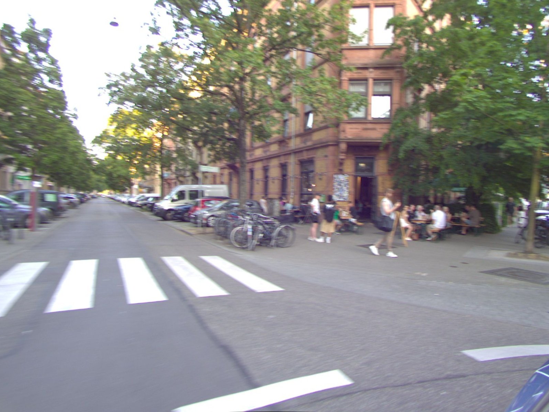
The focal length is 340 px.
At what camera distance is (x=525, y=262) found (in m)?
8.46

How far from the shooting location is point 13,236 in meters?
11.8

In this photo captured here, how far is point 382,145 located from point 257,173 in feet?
37.6

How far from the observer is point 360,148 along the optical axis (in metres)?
18.2

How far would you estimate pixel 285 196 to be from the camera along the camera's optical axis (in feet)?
73.0

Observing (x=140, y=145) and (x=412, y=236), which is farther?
(x=140, y=145)

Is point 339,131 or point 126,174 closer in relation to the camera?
point 339,131

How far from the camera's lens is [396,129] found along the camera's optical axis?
1448 centimetres

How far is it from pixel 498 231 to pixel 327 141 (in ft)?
30.2

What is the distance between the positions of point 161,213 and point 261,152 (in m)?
8.63

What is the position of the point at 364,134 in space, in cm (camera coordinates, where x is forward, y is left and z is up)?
(1723, -454, 351)

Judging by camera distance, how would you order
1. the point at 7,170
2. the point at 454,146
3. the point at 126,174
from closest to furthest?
the point at 454,146 < the point at 7,170 < the point at 126,174

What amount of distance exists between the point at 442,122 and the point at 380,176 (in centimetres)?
448

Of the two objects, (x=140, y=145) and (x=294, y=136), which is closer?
(x=294, y=136)

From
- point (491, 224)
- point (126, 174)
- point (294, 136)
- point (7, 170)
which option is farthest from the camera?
point (126, 174)

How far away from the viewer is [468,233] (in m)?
14.6

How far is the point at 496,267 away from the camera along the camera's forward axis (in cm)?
776

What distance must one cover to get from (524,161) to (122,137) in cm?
2955

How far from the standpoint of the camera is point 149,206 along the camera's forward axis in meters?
29.9

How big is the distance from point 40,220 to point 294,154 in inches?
558

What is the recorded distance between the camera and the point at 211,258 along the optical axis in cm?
865

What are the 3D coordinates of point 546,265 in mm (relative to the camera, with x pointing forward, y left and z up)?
(8113, -6442, -1352)

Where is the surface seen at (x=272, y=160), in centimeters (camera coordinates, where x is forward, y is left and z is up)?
(2463, 12, 315)
